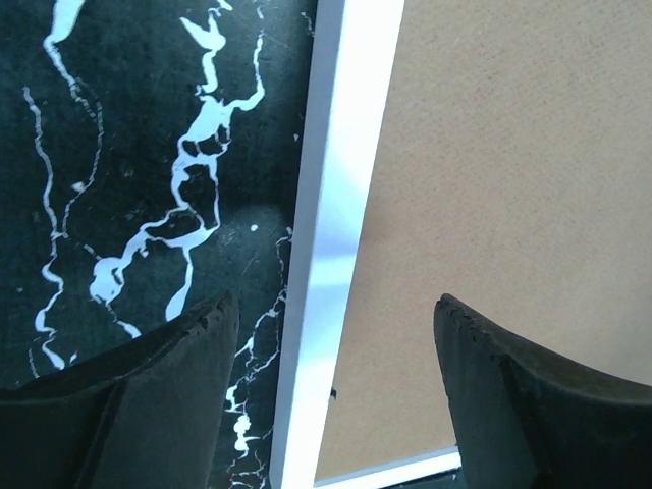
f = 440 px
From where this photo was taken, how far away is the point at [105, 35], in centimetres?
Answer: It's roughly 12.9 centimetres from the lens.
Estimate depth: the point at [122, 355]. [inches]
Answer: Somewhere near 3.6 inches.
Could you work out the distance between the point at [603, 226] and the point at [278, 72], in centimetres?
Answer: That's roughly 17.3 centimetres.
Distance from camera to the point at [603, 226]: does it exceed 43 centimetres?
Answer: No.
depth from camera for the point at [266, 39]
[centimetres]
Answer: 14.2 centimetres or so.
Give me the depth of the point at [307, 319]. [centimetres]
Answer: The camera is 17.6 centimetres from the point at [307, 319].
